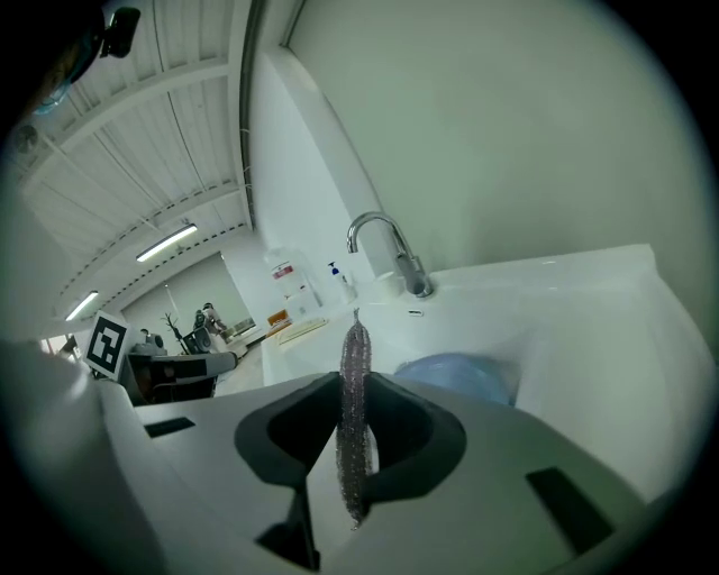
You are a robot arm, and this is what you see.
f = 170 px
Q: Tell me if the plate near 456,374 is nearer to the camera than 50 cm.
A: yes
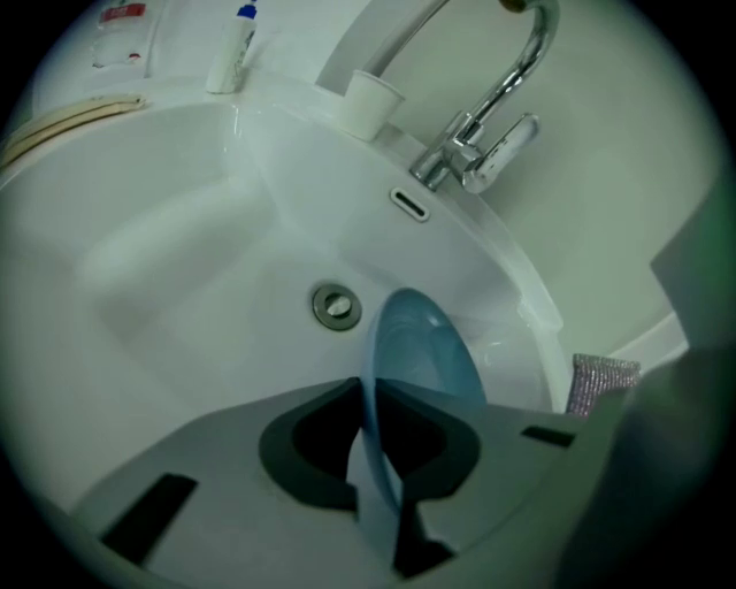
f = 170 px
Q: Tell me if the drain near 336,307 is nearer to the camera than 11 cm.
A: no
